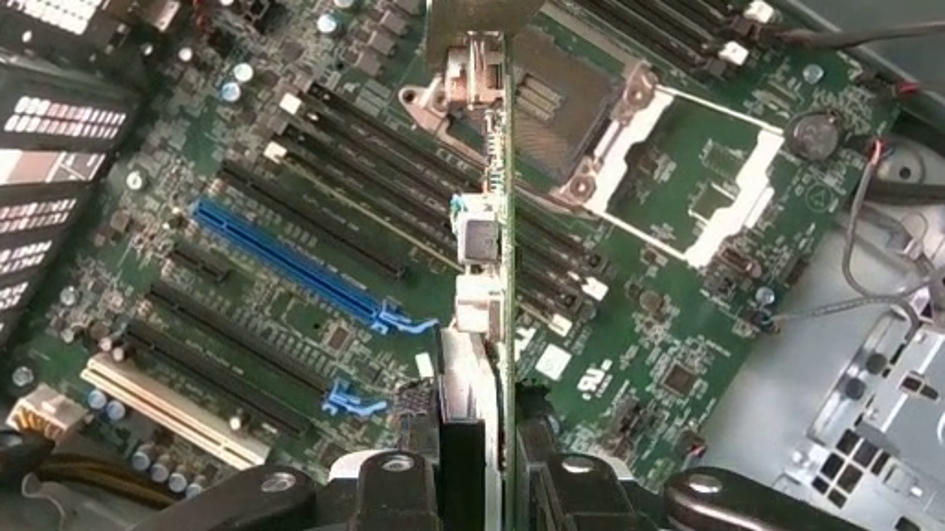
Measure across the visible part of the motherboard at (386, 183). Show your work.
True span ~ 29.7 cm
Opposite edges: (141, 42), (731, 381)
Span in pixels = sqrt((731 - 141)**2 + (381 - 42)**2) = 680 px
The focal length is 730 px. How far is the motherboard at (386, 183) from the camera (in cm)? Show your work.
Distance = focal length * true span / span in pixels = 730 * 29.7 / 680 = 31.9 cm
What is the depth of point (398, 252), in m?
0.318
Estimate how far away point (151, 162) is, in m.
0.314
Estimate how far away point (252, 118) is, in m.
0.314
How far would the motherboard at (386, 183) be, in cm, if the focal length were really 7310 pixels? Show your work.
Distance = focal length * true span / span in pixels = 7310 * 29.7 / 680 = 319.3 cm
